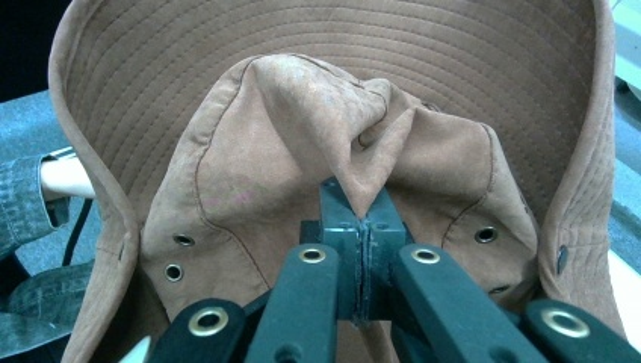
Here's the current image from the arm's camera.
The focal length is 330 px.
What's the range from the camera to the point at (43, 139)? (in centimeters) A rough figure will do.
about 133 cm

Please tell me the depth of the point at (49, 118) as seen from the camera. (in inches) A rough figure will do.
about 55 in

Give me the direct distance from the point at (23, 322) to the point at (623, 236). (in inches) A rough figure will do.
about 66 in

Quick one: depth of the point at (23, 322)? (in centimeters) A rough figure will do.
about 39 cm

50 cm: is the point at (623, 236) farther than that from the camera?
yes

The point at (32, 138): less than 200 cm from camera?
yes

